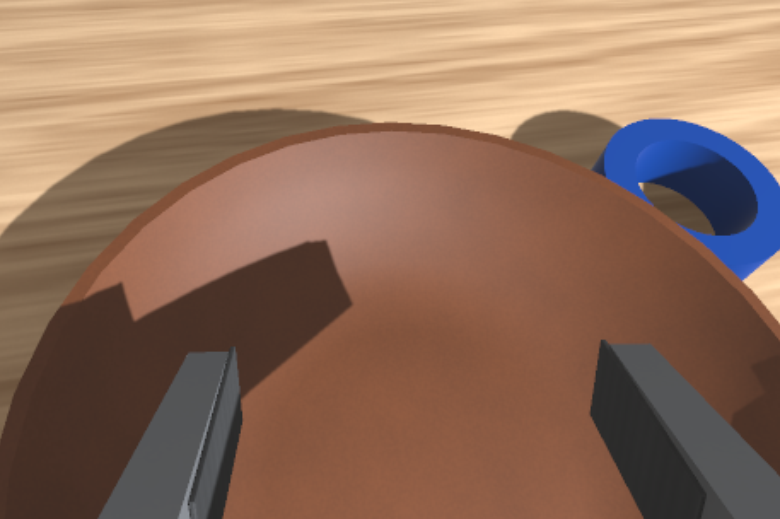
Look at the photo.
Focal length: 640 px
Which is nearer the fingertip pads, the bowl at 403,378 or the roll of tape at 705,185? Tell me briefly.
The bowl.
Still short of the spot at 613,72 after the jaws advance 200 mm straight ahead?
Nope.
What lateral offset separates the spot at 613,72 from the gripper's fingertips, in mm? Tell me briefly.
Maybe 83 mm right.
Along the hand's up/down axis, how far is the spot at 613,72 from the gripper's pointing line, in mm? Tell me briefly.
A correction of 21 mm up.
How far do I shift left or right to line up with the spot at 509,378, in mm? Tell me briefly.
My estimate is 27 mm right.
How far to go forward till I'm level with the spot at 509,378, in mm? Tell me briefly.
Still 39 mm.
